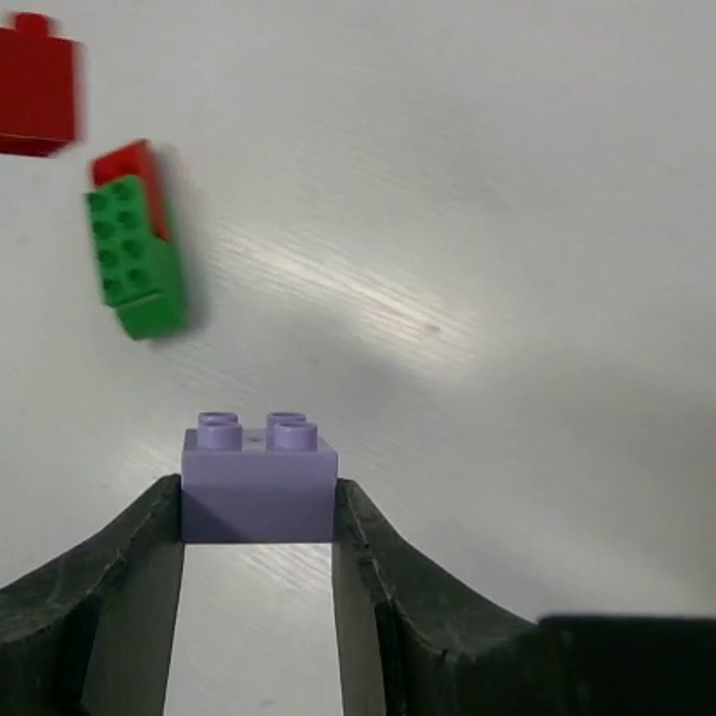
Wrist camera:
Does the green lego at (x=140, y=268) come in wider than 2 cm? Yes.
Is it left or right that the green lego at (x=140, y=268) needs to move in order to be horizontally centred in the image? Right.
